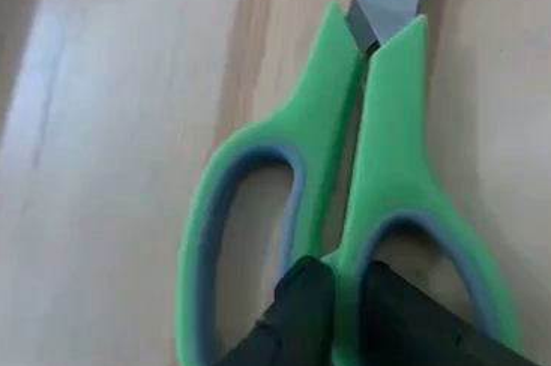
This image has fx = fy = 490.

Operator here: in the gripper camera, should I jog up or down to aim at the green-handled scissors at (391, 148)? up
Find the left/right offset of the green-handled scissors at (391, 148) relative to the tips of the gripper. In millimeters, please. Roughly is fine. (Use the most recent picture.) 5 mm right
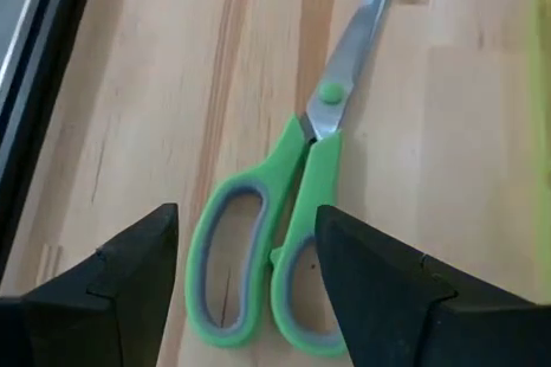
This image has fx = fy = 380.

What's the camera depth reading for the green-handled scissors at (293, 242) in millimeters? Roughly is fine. 146 mm
